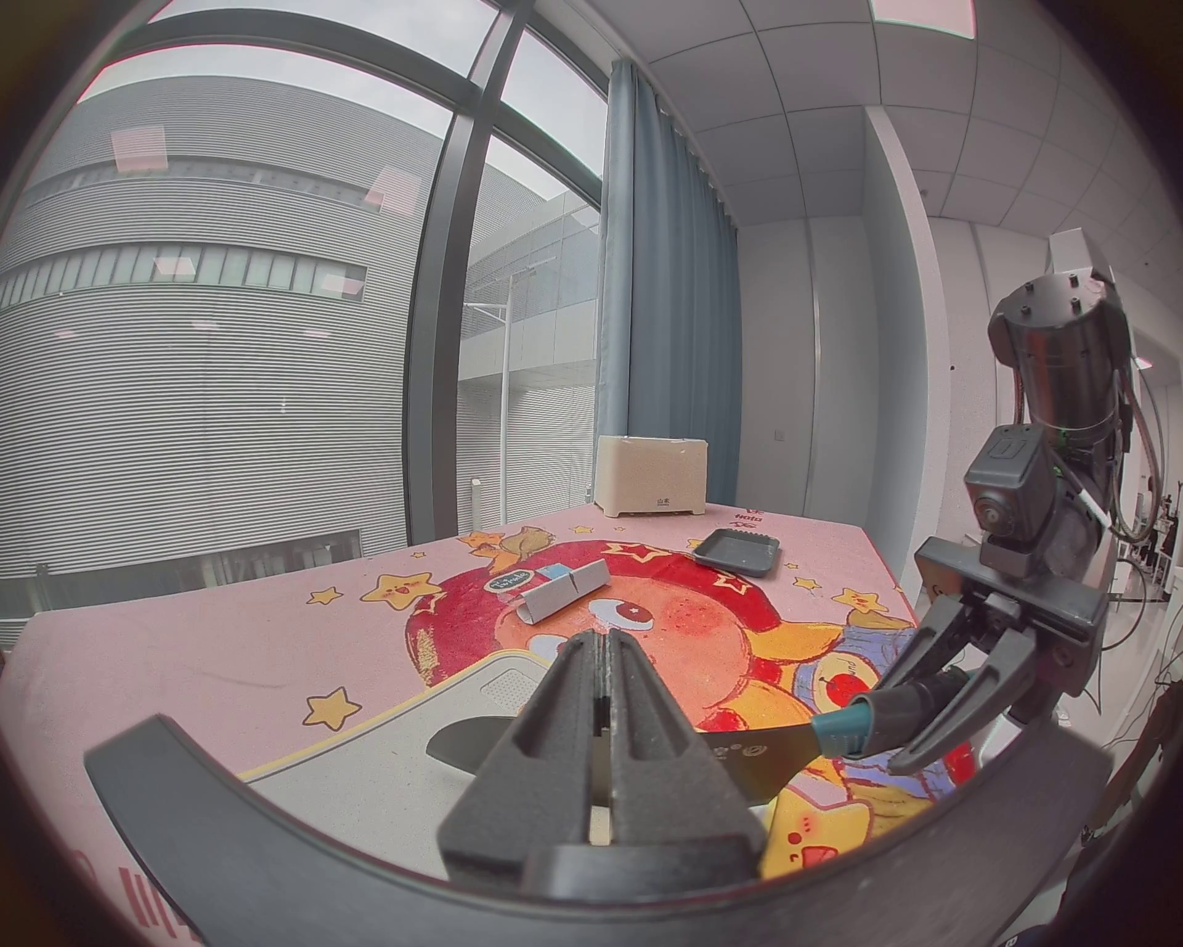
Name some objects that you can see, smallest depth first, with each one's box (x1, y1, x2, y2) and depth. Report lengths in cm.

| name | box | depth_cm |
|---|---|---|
| small white box | [517, 559, 610, 625] | 27.1 |
| black plastic tray | [693, 528, 779, 577] | 44.8 |
| small white box | [595, 435, 707, 517] | 63.5 |
| blue curtain | [596, 60, 742, 504] | 110.8 |

